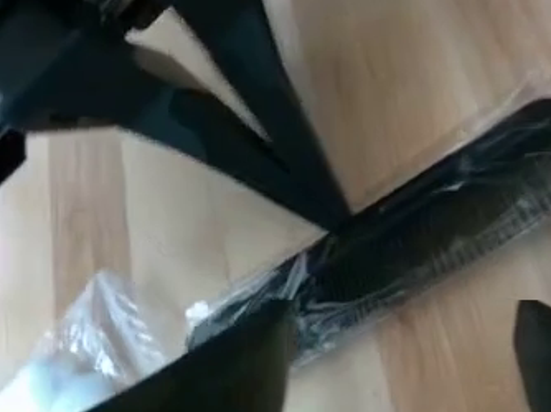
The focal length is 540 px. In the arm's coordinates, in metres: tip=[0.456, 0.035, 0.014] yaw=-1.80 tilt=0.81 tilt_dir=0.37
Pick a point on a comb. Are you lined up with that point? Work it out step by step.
Comb: pixel (467, 220)
Where the gripper would land if lowered straight down: (442, 330)
Offset right in the picture ≈ 0.010 m
Offset up in the picture ≈ 0.024 m
Picture right, in the arm's axes = (cos(yaw), sin(yaw)) = (cos(-1.80), sin(-1.80)) = (-0.227, -0.974)
Picture up, in the arm's axes = (-sin(yaw), cos(yaw)) = (0.974, -0.227)
Move = offset right × picture right + offset up × picture up = 0.010 × (-0.227, -0.974) + 0.024 × (0.974, -0.227) = (0.021, -0.015) m
New position = tip + move = (0.456, 0.035) + (0.021, -0.015) = (0.477, 0.020) m
Length of the move = √(0.021² + (-0.015)²) = 0.026 m
Lined up (within 0.02 m)? 0.026 ≥ 0.02, so no
